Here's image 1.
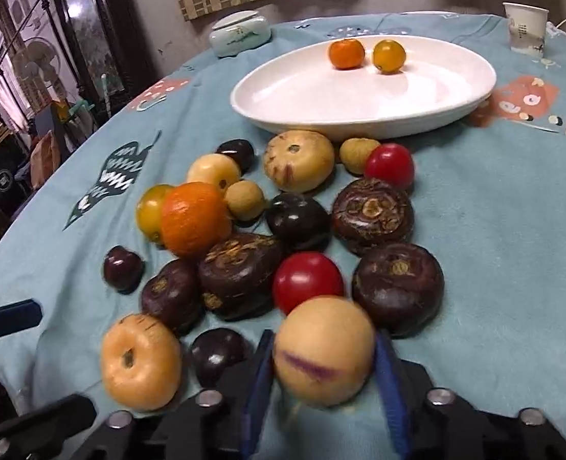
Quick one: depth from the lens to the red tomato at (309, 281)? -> About 12.6 centimetres
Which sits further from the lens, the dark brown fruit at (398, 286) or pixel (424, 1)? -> Pixel (424, 1)
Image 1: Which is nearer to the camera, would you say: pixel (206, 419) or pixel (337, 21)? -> Pixel (206, 419)
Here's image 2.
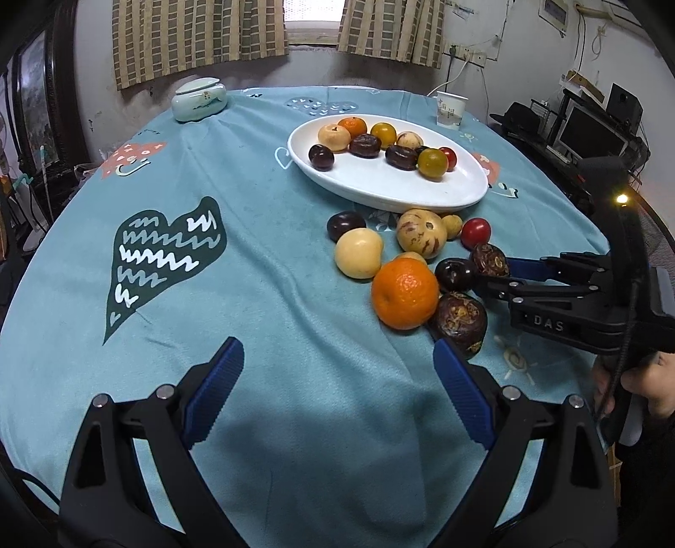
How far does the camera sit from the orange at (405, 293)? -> About 14.9 centimetres
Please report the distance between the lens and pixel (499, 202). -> About 28.8 centimetres
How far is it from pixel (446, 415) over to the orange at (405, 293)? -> About 8.3 centimetres
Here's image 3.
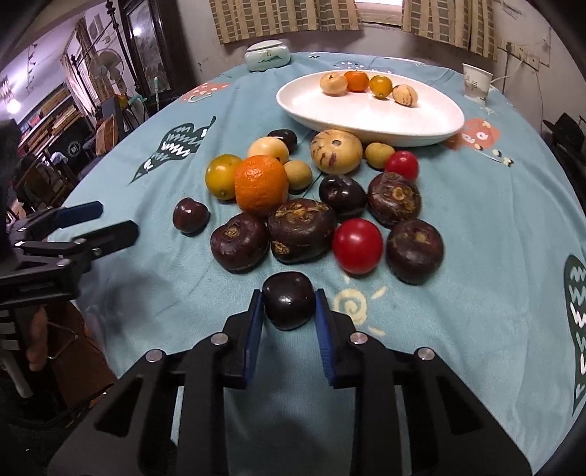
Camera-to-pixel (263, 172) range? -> About 15.0 centimetres
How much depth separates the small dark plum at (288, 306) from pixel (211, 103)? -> About 26.6 centimetres
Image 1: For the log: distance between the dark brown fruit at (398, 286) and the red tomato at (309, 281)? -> About 3.6 centimetres
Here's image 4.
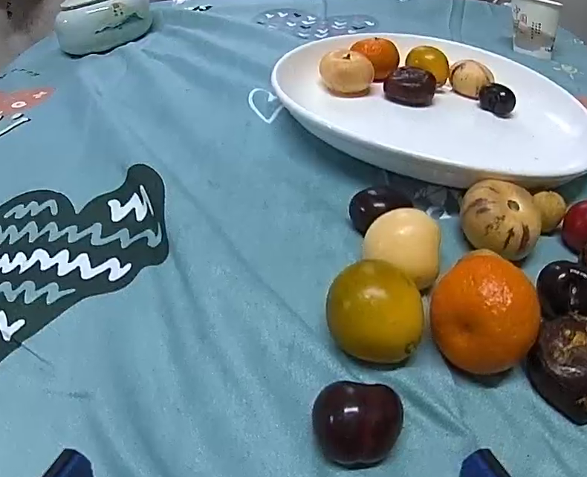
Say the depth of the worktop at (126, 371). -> About 17.4 centimetres
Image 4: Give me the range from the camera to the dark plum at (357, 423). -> About 13.9 centimetres
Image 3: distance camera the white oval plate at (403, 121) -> About 23.2 centimetres
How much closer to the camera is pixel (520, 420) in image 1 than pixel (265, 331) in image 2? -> 11.2 centimetres
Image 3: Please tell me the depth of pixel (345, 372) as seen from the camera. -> About 6.3 centimetres
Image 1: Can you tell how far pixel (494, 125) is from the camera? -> About 19.4 centimetres
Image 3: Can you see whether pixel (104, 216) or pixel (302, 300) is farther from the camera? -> Pixel (104, 216)
